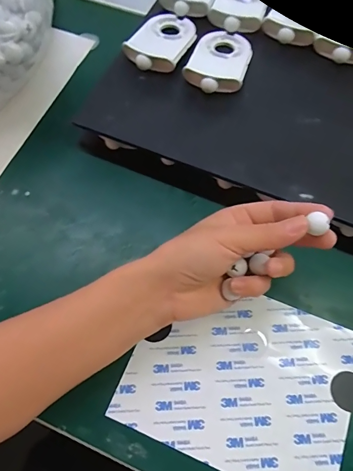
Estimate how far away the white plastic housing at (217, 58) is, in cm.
37.2
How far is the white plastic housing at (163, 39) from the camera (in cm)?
38.4
